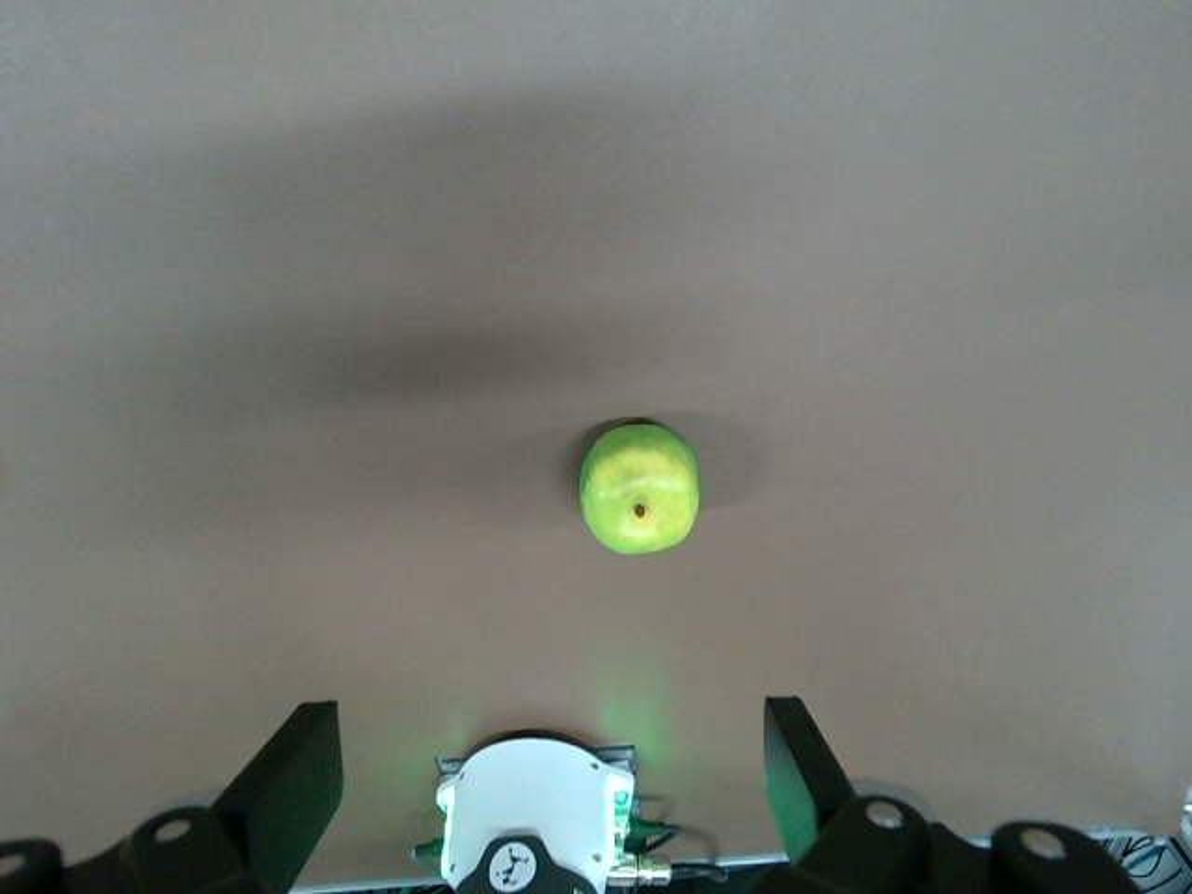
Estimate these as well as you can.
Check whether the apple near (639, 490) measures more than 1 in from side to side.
Yes.
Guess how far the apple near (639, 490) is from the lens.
17.2 in.
